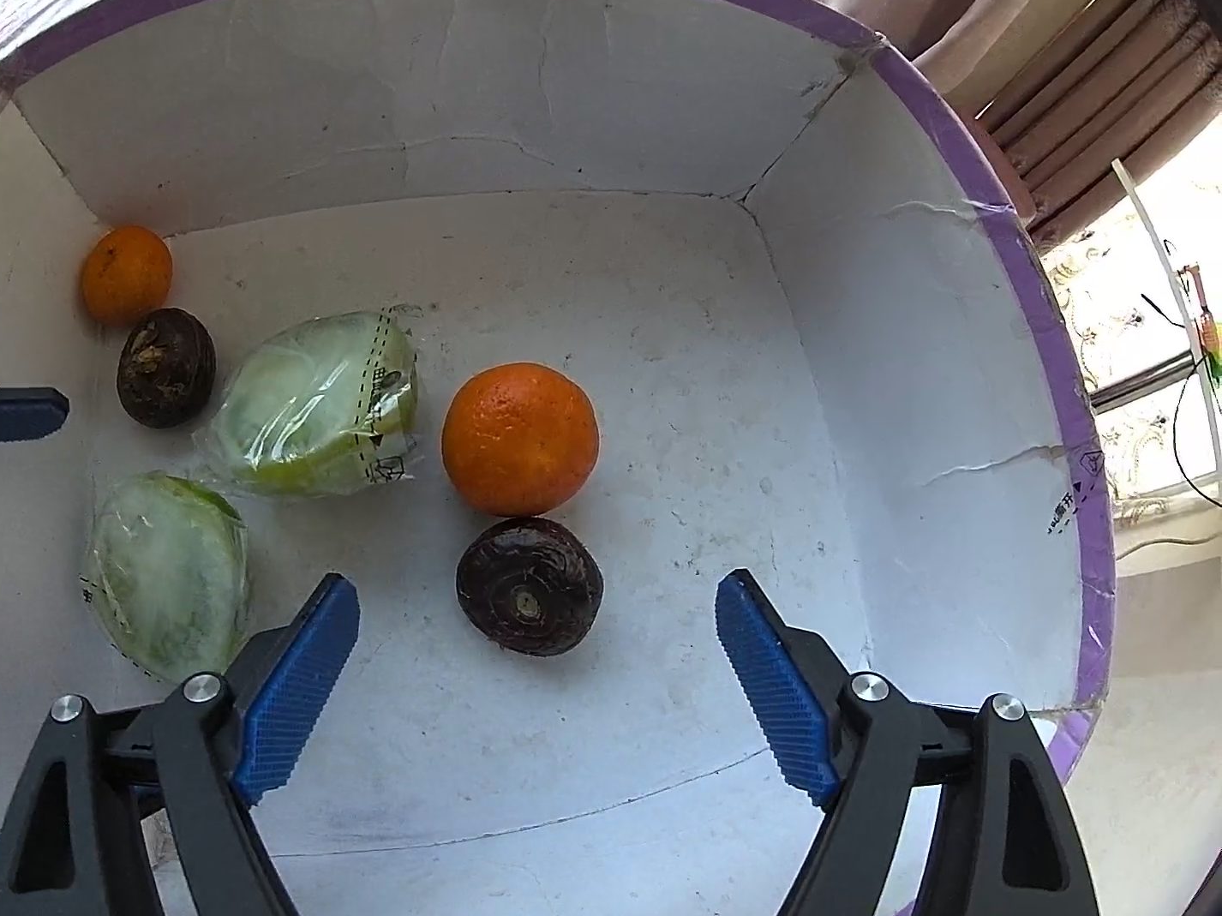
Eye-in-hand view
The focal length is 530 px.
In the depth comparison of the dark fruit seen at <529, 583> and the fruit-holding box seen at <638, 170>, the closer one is the dark fruit.
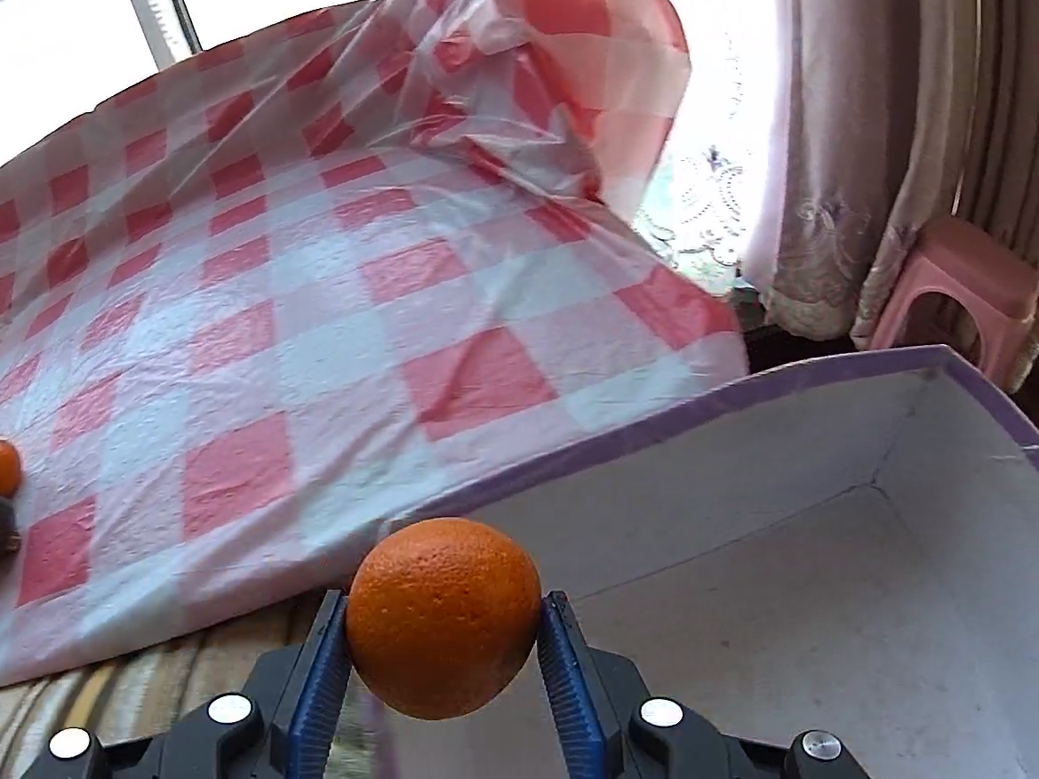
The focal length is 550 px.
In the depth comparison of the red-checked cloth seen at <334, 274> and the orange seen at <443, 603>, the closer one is the orange.
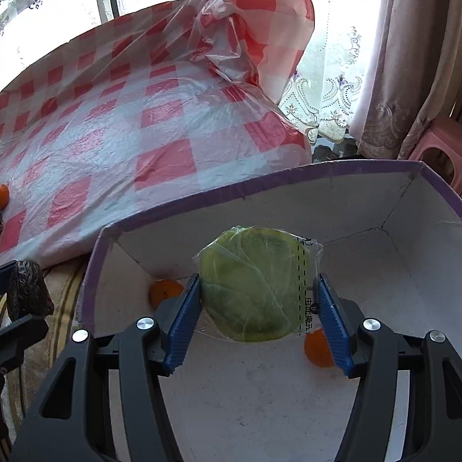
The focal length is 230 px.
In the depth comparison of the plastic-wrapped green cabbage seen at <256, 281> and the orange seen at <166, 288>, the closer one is the plastic-wrapped green cabbage.
